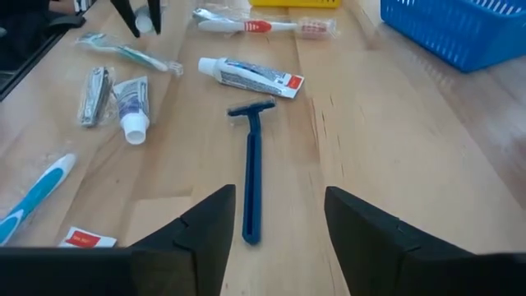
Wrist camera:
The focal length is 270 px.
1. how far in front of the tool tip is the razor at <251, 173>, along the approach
7.3 cm
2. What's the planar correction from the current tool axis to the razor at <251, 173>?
left: 1.8 cm / down: 2.5 cm
